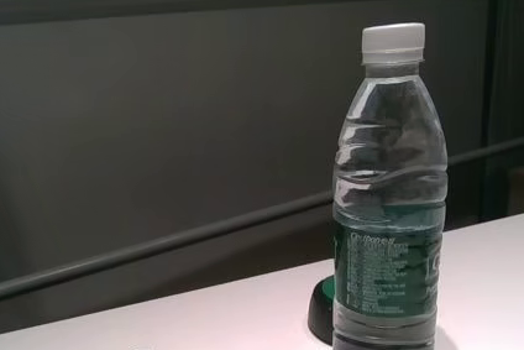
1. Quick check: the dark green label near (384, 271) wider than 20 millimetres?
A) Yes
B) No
A
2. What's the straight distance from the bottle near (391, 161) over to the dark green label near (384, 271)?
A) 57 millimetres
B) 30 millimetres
A
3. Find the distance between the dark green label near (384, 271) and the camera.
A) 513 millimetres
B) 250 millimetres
B
